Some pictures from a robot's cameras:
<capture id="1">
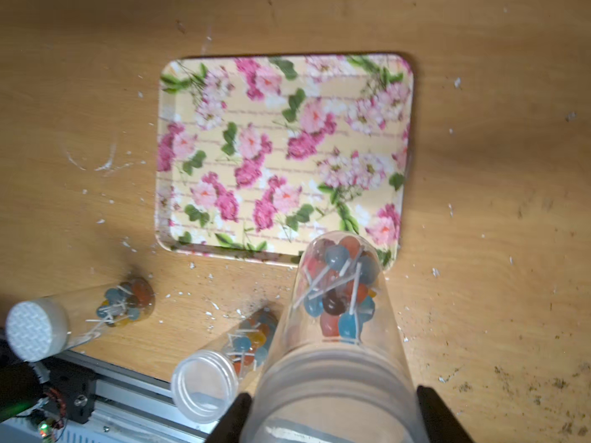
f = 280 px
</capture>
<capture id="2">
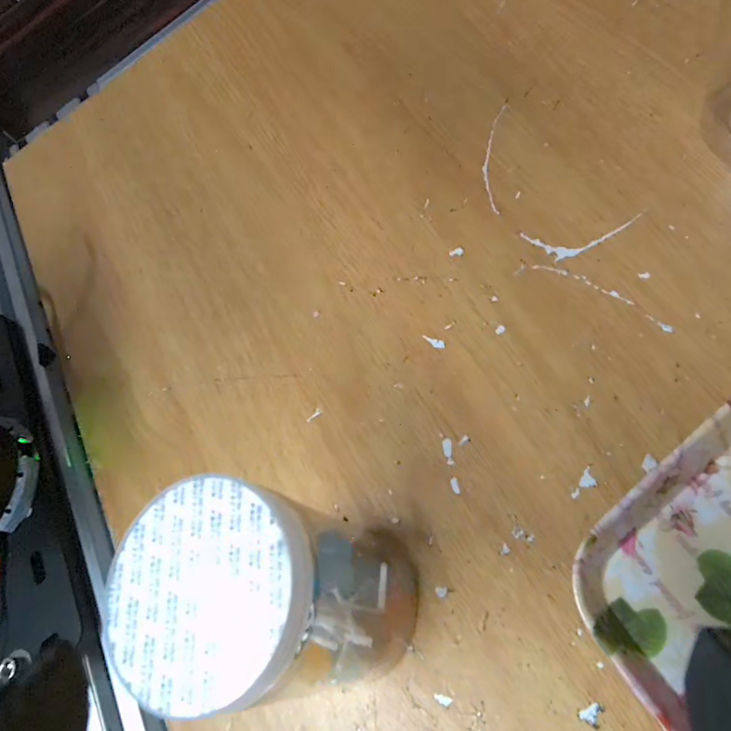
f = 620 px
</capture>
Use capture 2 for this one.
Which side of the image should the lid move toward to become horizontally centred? Right.
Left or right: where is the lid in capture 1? Left.
